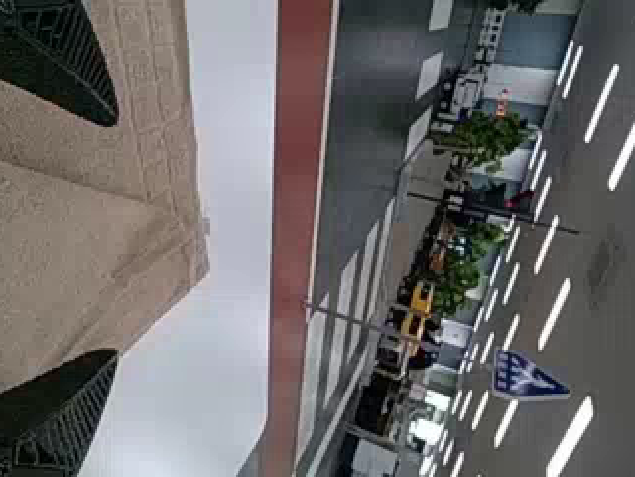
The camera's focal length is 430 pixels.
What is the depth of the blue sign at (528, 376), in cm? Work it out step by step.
Physical span ≈ 42.9 cm
Edge pixels: (495, 374), (556, 379)
Span in pixels = √((556 - 495)² + (379 - 374)²) = 61 px
Depth = focal length · physical span / span in pixels = 430 · 42.9 / 61 = 302.4 cm
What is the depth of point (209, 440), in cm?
62.4
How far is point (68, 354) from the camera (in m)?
0.324
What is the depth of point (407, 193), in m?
6.975
